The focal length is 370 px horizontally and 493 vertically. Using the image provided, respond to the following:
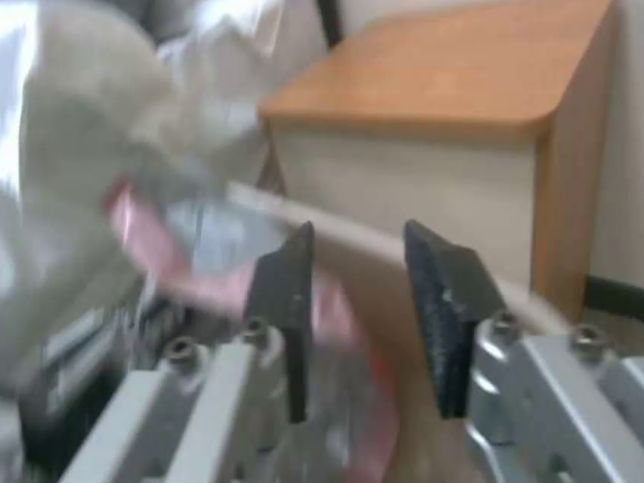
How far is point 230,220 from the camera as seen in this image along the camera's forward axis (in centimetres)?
22.3

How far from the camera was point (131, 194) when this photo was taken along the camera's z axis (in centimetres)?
22.5

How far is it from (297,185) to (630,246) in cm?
57.5

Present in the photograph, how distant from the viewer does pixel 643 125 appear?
527 mm

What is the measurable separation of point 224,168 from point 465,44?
374 mm

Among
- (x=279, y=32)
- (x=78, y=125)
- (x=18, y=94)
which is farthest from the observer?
(x=279, y=32)

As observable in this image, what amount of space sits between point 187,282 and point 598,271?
744 mm

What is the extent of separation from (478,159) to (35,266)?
0.46 meters

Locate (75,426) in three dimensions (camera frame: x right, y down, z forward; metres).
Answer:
(-0.135, 0.076, 0.202)

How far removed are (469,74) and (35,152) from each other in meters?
0.45

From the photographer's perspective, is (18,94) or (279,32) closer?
(18,94)

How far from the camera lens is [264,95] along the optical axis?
2.049ft

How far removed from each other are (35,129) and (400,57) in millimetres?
427

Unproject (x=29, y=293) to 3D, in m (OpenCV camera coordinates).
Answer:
(-0.299, 0.040, 0.376)

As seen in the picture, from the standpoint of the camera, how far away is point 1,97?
32.3cm

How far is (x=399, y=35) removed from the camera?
0.59m

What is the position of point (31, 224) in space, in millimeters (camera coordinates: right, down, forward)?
(-297, -13, 377)

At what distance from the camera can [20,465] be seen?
0.641ft

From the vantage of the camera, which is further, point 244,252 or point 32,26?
point 32,26

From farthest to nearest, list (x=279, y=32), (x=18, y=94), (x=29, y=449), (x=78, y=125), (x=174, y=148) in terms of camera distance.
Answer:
(x=279, y=32) → (x=174, y=148) → (x=78, y=125) → (x=18, y=94) → (x=29, y=449)

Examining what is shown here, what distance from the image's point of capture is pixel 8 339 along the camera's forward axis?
0.37 meters

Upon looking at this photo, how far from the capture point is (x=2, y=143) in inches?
13.18

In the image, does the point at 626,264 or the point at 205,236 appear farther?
the point at 626,264
